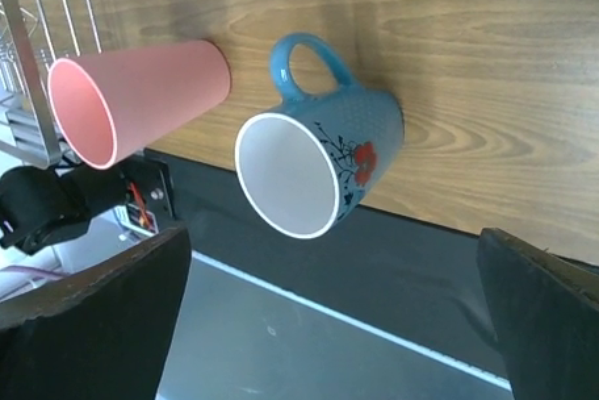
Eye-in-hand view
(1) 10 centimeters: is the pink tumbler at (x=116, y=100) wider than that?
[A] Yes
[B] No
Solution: B
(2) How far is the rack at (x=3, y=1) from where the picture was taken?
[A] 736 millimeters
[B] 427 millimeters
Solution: B
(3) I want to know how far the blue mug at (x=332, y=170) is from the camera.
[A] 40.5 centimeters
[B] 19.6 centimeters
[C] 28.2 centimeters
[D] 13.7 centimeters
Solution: C
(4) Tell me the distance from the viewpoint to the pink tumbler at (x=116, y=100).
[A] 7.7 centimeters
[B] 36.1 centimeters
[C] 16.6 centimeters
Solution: B
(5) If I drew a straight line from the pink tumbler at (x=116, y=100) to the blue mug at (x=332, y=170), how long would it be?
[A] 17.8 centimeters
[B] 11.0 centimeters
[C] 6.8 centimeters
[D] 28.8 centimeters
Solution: A
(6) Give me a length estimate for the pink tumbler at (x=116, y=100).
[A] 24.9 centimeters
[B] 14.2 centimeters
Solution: B
